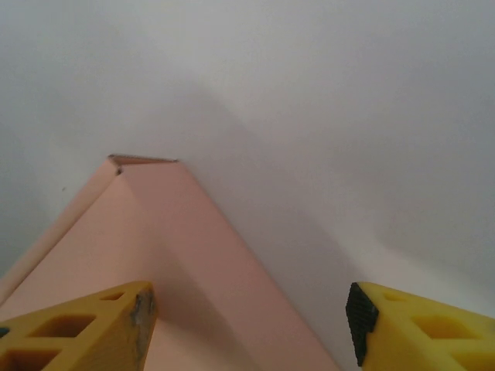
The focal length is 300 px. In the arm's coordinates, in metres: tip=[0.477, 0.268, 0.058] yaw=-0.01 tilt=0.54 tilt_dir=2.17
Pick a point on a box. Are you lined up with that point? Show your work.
Box: at (178, 263)
Where the gripper would land: (278, 268)
Gap right in the picture: about -0.021 m
Gap up in the picture: about 0.012 m
Picture right, in the arm's axes = (cos(yaw), sin(yaw)) = (cos(-0.01), sin(-0.01)) = (1.000, -0.010)
Picture up, in the arm's axes = (-sin(yaw), cos(yaw)) = (0.010, 1.000)
Move = gap right * picture right + gap up * picture up = -0.021 * (1.000, -0.010) + 0.012 * (0.010, 1.000) = (-0.021, 0.012) m
Goal = tip + move = (0.477, 0.268) + (-0.021, 0.012) = (0.456, 0.280) m
Distance to move = sqrt((-0.021)^2 + 0.012^2) = 0.024 m
Lined up (within 0.02 m)? 0.024 >= 0.02, so no
